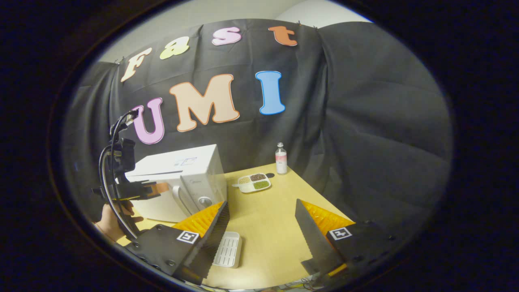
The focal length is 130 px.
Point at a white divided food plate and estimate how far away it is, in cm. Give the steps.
Position in the image: (253, 183)
Edge pixels: (237, 186), (268, 179)
Span in pixels = √((268 − 237)² + (186 − 179)²) = 32 px
True span ≈ 16.5 cm
Distance from the camera = focal length × true span / span in pixels = 130 × 16.5 / 32 = 67.0 cm
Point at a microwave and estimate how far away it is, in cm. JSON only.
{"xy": [188, 168], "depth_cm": 34.8}
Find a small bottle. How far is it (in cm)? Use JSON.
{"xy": [282, 167], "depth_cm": 68.1}
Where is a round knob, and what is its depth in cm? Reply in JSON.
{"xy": [204, 201], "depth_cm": 34.2}
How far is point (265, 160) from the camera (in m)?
0.818
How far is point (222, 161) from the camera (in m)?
0.753
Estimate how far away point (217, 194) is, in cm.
38.5
